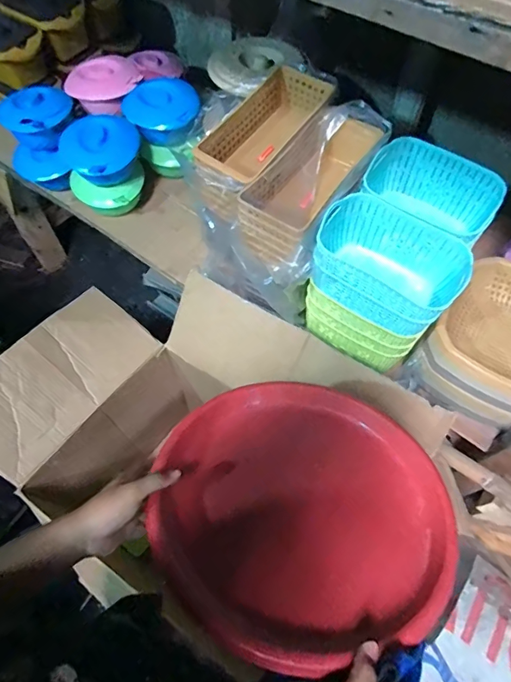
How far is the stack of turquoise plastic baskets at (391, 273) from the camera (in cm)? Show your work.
Endpoints: (322, 218), (464, 289)
Actual span ≈ 27.7 cm
Span in the image = √((464 - 322)² + (289 - 218)²) = 159 px
Focal length ≈ 430 px
Depth = focal length · actual span / span in the image = 430 · 27.7 / 159 = 74.9 cm
